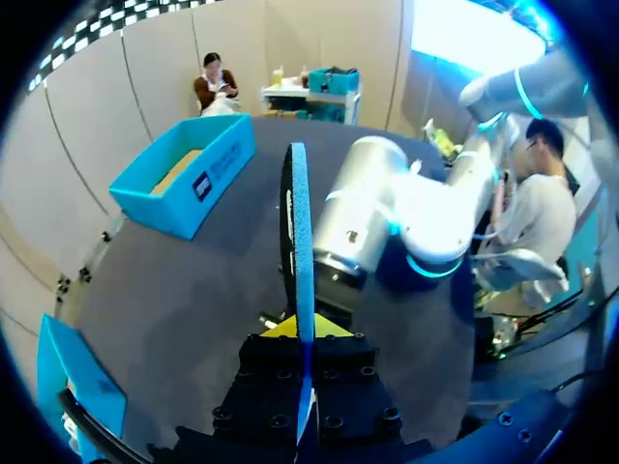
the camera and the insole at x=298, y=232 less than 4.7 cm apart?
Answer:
no
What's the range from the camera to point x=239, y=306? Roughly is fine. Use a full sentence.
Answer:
Looking through the camera, point x=239, y=306 is about 33 cm away.
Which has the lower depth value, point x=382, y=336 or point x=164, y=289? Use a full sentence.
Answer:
Of point x=382, y=336 and point x=164, y=289, nearest the camera position is point x=382, y=336.
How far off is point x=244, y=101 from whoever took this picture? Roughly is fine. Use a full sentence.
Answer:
In this image, the depth of point x=244, y=101 is roughly 199 cm.
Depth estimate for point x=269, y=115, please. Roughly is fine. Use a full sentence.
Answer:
From the lens, point x=269, y=115 is about 152 cm away.
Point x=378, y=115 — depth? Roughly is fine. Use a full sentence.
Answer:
The distance from the camera to point x=378, y=115 is 173 cm.
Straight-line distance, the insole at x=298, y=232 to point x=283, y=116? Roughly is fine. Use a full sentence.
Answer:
In the real scene, the insole at x=298, y=232 and point x=283, y=116 are separated by 175 cm, point to point.
